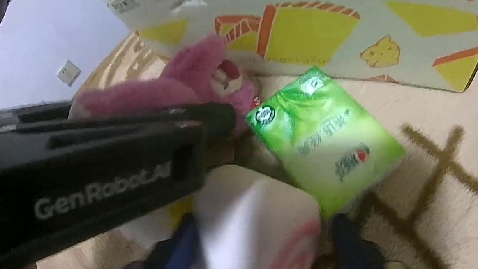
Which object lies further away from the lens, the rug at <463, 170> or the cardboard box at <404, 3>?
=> the rug
